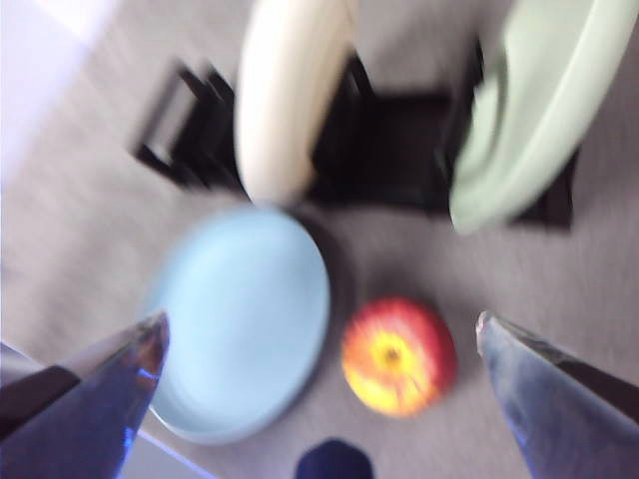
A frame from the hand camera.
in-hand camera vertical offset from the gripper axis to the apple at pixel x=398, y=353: down by 90 millimetres
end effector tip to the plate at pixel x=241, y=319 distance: 287 millimetres
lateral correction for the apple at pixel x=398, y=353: right
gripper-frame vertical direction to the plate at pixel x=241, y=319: down
